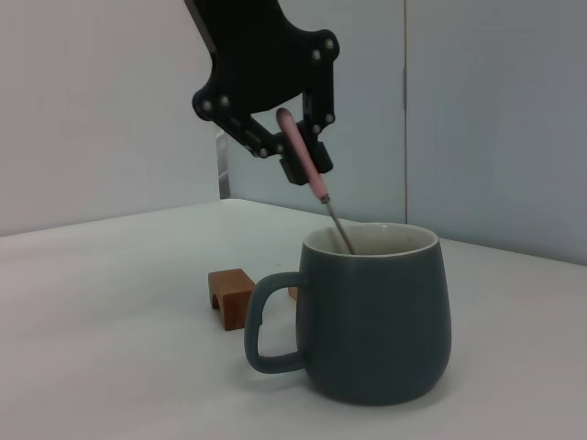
pixel of the cup: [376, 316]
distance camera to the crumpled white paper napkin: crumpled white paper napkin not found
the surface at [193, 126] camera depth: 92.6 cm
the surface at [460, 398] vs the surface at [538, 161] farther: the surface at [538, 161]
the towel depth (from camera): not in this picture
